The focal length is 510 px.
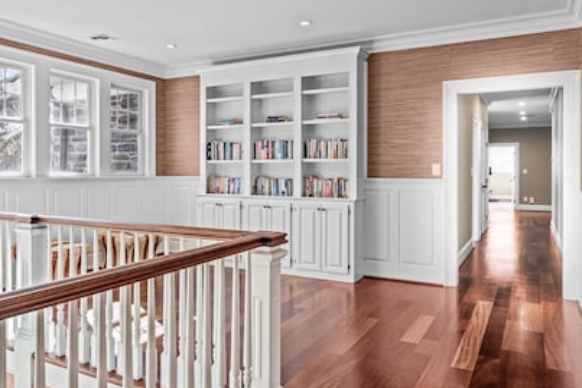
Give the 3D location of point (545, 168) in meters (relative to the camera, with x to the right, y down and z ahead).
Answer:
(6.41, -0.68, 13.96)

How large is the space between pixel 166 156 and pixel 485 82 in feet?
13.2

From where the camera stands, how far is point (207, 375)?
6.82 ft

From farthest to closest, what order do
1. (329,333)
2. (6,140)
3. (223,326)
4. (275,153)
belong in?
(275,153), (6,140), (329,333), (223,326)

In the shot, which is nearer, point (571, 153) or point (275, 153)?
point (571, 153)

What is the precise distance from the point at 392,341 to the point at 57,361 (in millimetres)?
2189

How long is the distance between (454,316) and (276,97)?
10.2 ft

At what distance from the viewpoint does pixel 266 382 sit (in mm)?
2411

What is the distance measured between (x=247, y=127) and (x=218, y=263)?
158 inches

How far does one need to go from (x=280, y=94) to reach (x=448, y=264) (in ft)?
8.25

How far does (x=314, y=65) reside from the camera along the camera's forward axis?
5.59 metres

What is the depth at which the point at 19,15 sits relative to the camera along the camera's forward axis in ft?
14.3

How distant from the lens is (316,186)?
228 inches

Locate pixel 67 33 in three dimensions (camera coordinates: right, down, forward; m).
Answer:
(-2.31, -1.66, 5.00)

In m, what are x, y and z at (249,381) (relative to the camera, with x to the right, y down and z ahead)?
(-0.20, 0.86, 2.38)

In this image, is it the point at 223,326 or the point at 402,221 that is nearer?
the point at 223,326

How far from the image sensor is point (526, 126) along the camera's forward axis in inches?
559

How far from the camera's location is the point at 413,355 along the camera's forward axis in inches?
133

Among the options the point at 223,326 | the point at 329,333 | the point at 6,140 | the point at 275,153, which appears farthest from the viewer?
the point at 275,153

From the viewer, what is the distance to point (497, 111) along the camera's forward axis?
11.6 meters

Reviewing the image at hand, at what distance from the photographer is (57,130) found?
5.38 m

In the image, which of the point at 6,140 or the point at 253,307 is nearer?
the point at 253,307

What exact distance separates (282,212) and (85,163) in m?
2.36
